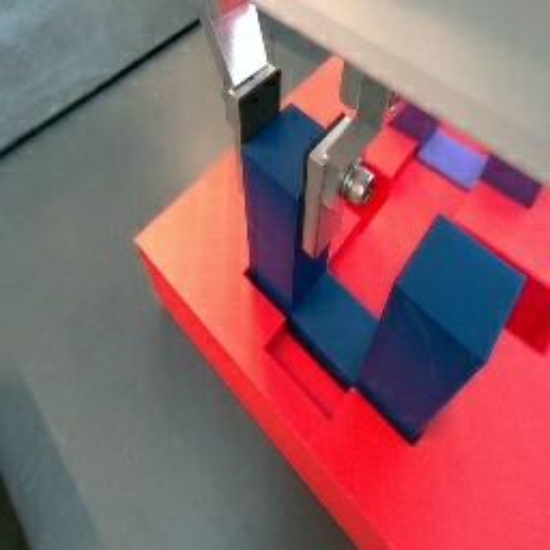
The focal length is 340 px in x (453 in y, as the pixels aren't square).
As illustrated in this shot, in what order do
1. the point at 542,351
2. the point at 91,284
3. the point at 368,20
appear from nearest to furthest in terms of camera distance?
1. the point at 368,20
2. the point at 542,351
3. the point at 91,284

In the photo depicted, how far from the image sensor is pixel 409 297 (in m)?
0.105

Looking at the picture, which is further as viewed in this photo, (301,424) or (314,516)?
(314,516)

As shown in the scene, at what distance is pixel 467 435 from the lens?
0.143 metres

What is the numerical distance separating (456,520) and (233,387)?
122 mm

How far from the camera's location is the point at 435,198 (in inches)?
8.52

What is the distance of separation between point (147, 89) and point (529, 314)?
1.210ft

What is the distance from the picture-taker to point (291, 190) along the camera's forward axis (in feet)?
0.414

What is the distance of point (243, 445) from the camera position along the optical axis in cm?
19.7

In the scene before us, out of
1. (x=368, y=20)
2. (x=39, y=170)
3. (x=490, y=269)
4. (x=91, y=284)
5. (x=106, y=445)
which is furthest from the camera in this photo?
(x=39, y=170)

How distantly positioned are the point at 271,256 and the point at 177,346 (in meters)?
0.102

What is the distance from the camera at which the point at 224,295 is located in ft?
0.588

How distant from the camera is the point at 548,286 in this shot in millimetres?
174

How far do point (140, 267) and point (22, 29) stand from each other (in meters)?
0.239

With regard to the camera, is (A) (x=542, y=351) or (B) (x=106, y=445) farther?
(B) (x=106, y=445)

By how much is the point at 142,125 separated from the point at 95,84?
7.7 centimetres

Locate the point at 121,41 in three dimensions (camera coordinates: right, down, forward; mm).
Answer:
(-165, -195, 371)

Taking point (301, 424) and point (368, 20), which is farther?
point (301, 424)

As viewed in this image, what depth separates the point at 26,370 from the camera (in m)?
0.223

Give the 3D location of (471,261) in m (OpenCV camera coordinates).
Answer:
(0.067, -0.003, 0.110)

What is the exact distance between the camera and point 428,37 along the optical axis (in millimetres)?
64

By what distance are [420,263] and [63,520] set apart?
0.680 feet

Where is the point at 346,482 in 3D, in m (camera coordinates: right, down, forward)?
(0.032, 0.064, 0.137)
